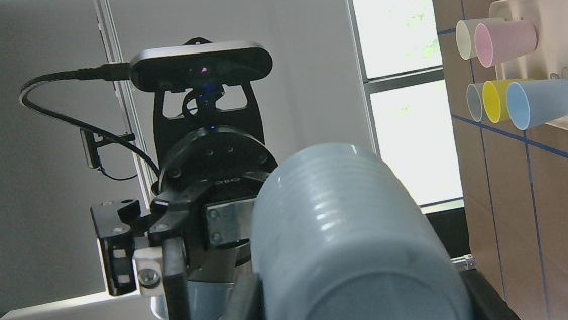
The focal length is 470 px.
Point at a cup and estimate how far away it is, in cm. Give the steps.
Location: (537, 102)
Endpoints: (540, 80), (544, 122)
Size in the image = √((544 − 540)² + (122 − 80)²) = 42 px
Actual size ≈ 6.4 cm
Distance from the camera = focal length × actual size / size in the image = 470 × 6.4 / 42 = 71.6 cm
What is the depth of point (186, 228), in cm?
23.4
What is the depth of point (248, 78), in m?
0.301
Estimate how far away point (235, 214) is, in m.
0.245
